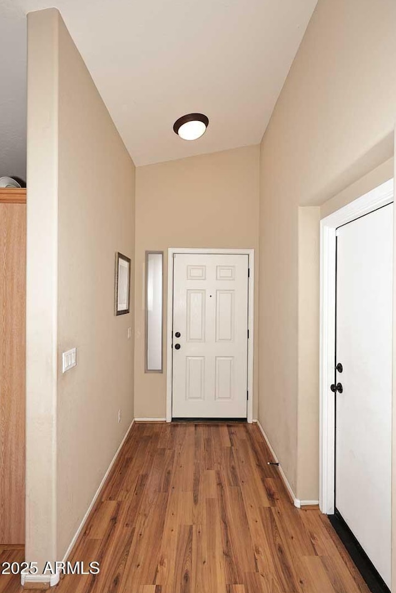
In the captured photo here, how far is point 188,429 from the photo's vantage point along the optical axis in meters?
3.88

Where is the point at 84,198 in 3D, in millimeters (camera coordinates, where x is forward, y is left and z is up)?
(2269, 677, 586)

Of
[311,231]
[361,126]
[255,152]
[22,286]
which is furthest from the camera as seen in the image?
[255,152]

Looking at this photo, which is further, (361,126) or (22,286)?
(22,286)

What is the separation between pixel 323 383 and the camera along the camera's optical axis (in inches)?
94.8

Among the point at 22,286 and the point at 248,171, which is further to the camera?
the point at 248,171

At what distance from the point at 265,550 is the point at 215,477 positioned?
33.6 inches

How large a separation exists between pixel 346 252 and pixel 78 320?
1.59 metres

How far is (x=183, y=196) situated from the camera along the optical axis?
4.09m

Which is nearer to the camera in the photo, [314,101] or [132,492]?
[314,101]

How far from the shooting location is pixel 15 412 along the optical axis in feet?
6.52

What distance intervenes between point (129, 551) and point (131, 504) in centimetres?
48

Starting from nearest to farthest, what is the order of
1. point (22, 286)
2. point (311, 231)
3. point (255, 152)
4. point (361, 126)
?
point (361, 126)
point (22, 286)
point (311, 231)
point (255, 152)

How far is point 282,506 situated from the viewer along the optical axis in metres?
2.49

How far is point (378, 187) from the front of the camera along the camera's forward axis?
1.69 metres

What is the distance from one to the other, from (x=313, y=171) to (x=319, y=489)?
78.7 inches

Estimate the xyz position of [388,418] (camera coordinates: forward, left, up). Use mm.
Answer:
(1712, -857, -549)

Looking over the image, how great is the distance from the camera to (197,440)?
142 inches

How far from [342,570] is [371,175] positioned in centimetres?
194

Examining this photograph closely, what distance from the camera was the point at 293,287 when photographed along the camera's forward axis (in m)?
2.65

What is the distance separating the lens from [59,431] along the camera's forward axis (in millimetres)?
1865

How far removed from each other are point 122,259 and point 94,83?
4.60 ft

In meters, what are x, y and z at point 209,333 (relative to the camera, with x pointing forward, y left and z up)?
(4.12, -0.13, -0.41)
